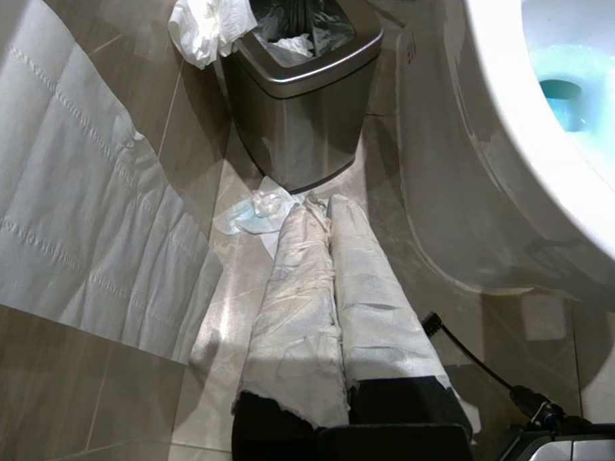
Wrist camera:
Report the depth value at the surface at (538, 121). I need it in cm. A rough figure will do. 37 centimetres.
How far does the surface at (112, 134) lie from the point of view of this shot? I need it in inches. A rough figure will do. 8 inches.
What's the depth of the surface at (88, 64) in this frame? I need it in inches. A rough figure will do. 7 inches.
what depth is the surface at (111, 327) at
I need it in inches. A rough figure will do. 9 inches.
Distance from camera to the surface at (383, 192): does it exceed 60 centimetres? Yes.
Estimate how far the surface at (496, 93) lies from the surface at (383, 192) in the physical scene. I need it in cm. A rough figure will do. 45 centimetres.
